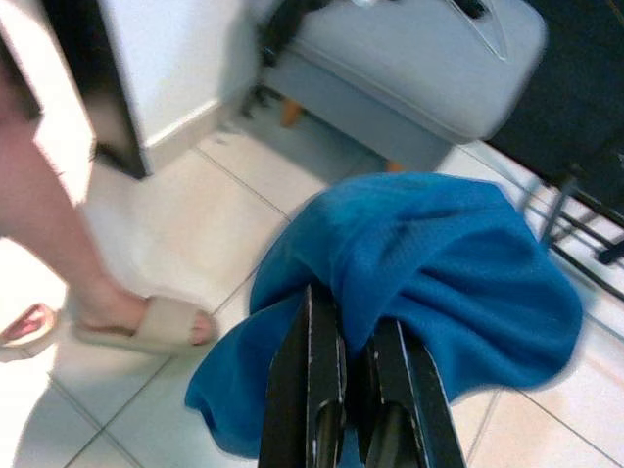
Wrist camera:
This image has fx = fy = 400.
**Question:** Depth reading at the cloth at [429, 273]?
**Answer:** 94mm.

**Question:** Tell me the distance from the viewpoint to the spot at pixel [219, 71].
**Answer:** 898mm.

**Question:** Can you tell if the spot at pixel [364, 431] is more than 40mm away from the camera?
**Answer:** Yes.

**Question:** Let me know the depth of the spot at pixel [551, 442].
**Answer:** 826mm.

